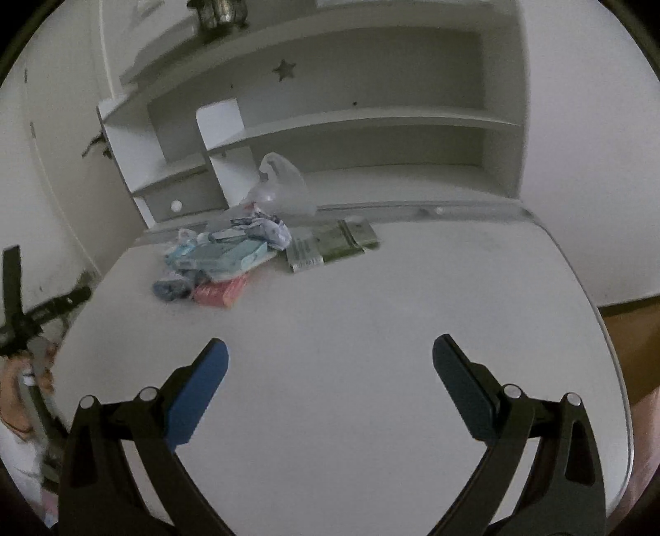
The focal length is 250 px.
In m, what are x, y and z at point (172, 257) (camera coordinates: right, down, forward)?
(-0.196, -0.018, 0.271)

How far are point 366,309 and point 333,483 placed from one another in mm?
141

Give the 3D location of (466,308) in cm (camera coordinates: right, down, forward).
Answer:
(11.6, 3.1, 19.1)

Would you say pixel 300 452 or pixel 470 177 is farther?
pixel 470 177

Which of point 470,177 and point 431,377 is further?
point 470,177

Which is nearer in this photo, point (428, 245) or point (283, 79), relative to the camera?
point (428, 245)

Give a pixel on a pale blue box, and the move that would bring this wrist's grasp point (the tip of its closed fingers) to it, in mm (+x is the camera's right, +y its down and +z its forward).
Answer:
(231, 258), offset (-102, -50, 117)

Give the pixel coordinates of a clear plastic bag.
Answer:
(285,186)

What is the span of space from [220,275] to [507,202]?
398mm

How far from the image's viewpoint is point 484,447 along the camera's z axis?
10.6 centimetres

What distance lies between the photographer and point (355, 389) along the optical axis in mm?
163

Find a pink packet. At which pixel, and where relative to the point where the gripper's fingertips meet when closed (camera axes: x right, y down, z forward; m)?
(221, 294), offset (-0.109, -0.014, 0.105)

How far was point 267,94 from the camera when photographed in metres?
0.38

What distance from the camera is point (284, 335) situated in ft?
0.68

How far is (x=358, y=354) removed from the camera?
182 millimetres

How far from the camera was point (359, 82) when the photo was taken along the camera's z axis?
352 mm

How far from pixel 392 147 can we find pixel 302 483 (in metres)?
0.50

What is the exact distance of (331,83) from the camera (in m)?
0.36

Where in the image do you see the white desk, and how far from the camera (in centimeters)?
(371,330), 19.6 centimeters

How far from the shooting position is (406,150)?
42.5 cm

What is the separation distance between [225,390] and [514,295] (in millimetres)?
265
